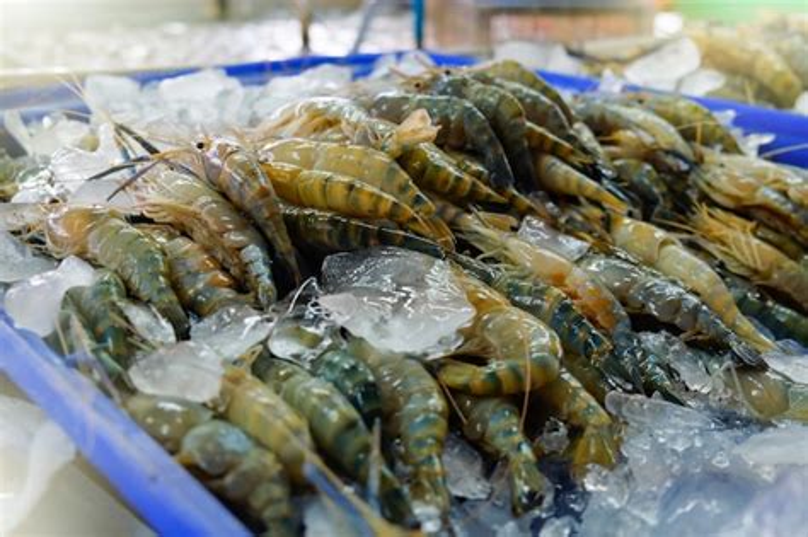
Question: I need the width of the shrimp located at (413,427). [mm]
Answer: about 28 millimeters

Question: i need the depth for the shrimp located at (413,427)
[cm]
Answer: about 58.7 centimeters

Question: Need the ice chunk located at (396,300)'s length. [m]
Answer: about 0.078 meters

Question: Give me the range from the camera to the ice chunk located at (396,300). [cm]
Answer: about 65.0 centimeters

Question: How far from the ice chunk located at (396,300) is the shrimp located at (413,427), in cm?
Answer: about 8.5 centimeters

